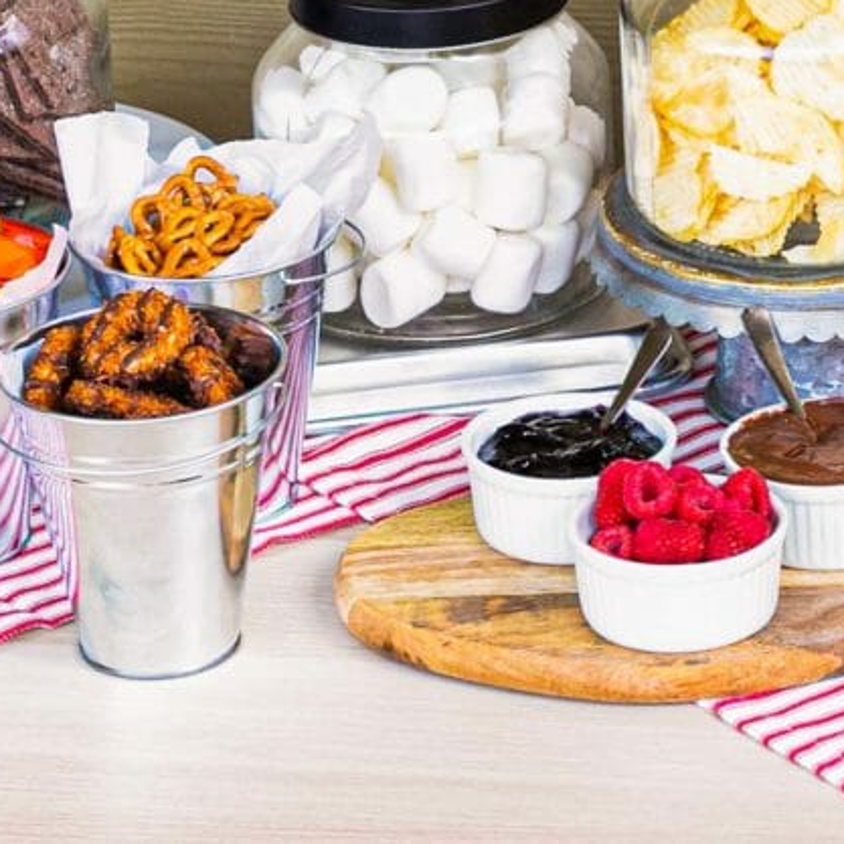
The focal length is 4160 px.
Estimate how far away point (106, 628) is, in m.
1.86
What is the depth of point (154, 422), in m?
1.82
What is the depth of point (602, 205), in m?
2.13
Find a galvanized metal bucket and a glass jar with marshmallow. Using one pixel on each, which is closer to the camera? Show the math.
Galvanized metal bucket: pixel (150, 515), depth ≈ 184.4 cm
Glass jar with marshmallow: pixel (450, 120), depth ≈ 210.6 cm
Comparison: 184.4 < 210.6
Answer: galvanized metal bucket
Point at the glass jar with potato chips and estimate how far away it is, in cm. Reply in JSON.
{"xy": [802, 51], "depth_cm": 203.4}
